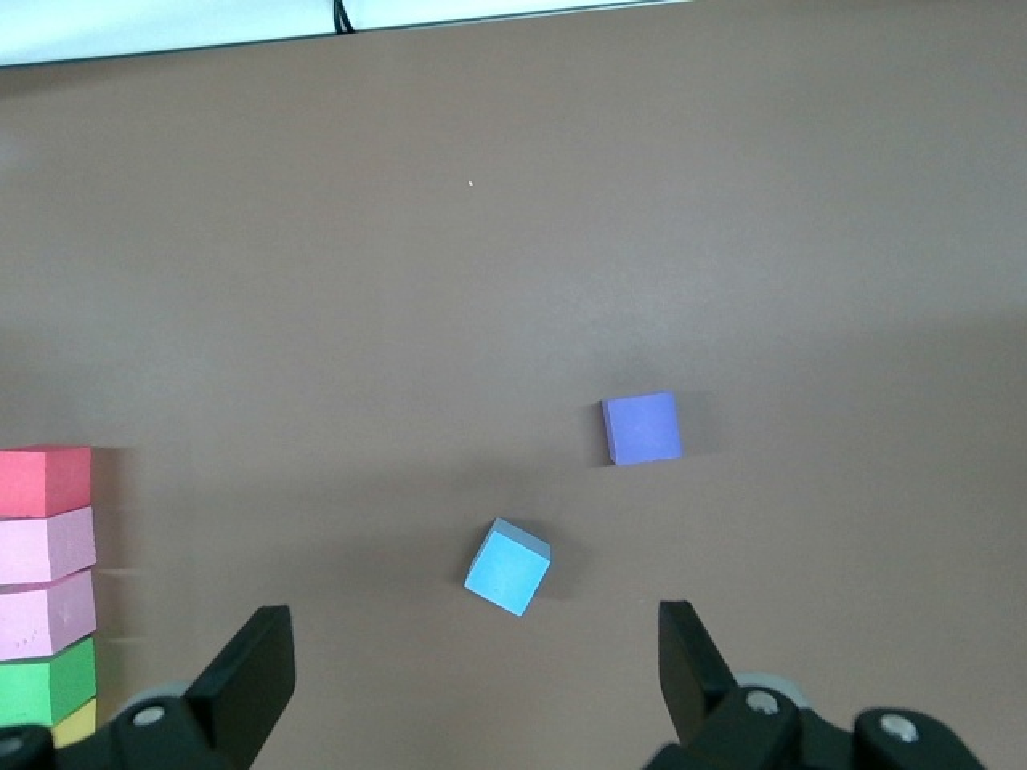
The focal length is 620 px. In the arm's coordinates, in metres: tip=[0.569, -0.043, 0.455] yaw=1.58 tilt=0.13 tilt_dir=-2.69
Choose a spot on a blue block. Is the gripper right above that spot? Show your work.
Blue block: pixel (511, 562)
Going straight down, the gripper lands at: (528, 447)
Error right in the picture ~ -0.016 m
Error up in the picture ~ -0.100 m
Picture right, in the arm's axes = (cos(yaw), sin(yaw)) = (cos(1.58), sin(1.58)) = (-0.009, 1.000)
Picture up, in the arm's axes = (-sin(yaw), cos(yaw)) = (-1.000, -0.009)
Move = error right * picture right + error up * picture up = -0.016 * (-0.009, 1.000) + (-0.100) * (-1.000, -0.009) = (0.100, -0.015) m
Goal = tip + move = (0.569, -0.043) + (0.100, -0.015) = (0.669, -0.058) m
Distance to move = sqrt(0.100**2 + (-0.015)**2) = 0.101 m
Lined up (within 0.02 m)? 0.101 >= 0.02, so no
